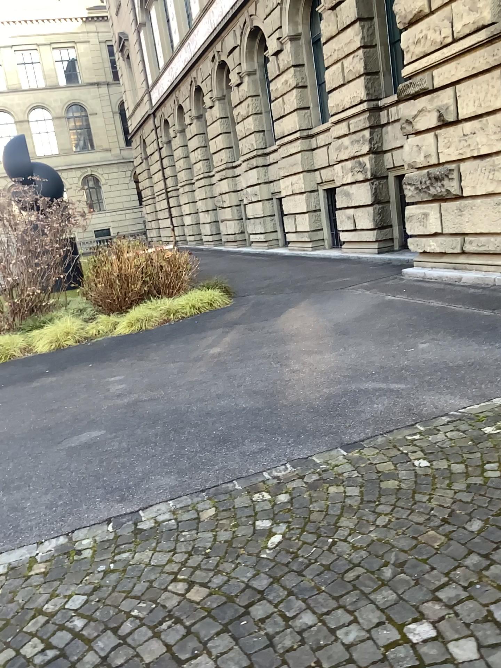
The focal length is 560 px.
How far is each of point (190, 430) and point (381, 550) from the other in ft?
6.78

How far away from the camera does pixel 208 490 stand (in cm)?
326

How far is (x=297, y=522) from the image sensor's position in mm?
2779

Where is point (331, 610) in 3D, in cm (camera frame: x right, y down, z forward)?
(31, 109, 215)

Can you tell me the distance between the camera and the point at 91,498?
340 centimetres

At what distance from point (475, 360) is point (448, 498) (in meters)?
2.16

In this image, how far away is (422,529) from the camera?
8.32 feet

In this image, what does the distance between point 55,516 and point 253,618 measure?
1563 mm

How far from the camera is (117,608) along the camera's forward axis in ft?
7.78

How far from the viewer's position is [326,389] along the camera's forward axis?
181 inches

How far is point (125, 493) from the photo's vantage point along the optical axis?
3.40 meters

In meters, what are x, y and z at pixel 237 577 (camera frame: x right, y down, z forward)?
(-0.05, 1.09, 2.44)

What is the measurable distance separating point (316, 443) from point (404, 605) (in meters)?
1.57

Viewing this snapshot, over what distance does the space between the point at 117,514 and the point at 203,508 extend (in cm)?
51

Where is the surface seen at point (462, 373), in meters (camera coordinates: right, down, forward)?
(1.67, 0.37, 4.40)

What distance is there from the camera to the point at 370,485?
3.00 meters

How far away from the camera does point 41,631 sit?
230 cm
